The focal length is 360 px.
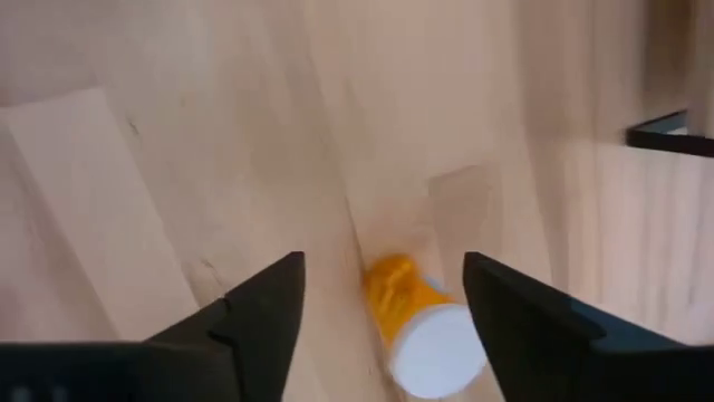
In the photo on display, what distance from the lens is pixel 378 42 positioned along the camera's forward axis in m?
0.177

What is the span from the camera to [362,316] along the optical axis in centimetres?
21.8

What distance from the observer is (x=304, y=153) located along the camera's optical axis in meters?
0.183

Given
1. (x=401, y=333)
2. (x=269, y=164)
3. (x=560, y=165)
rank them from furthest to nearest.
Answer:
(x=560, y=165) > (x=269, y=164) > (x=401, y=333)

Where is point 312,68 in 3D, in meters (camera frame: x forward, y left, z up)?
(0.173, 0.020, 0.065)

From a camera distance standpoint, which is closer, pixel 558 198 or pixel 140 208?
pixel 140 208

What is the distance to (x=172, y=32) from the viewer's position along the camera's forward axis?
155mm

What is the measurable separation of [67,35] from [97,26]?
1.2 cm

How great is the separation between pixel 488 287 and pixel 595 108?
19.0 cm

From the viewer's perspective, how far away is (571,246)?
0.807ft

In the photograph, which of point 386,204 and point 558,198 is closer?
point 386,204

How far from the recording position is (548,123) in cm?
21.4

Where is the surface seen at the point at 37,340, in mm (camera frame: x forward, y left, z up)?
(176, 156, -66)

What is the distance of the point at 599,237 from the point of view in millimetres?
250

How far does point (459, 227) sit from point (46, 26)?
218 millimetres

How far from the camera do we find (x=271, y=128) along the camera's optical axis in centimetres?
17.6

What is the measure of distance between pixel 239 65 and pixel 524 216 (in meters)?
0.187
